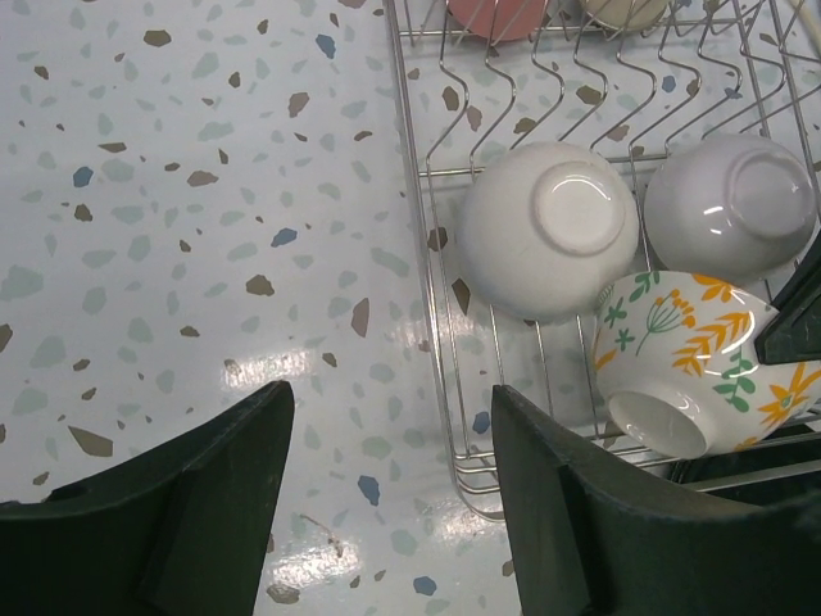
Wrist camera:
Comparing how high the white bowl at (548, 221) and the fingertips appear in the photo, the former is higher.
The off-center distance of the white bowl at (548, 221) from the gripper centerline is 8.2 cm right.
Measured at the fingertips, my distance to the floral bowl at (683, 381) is 16.4 cm.
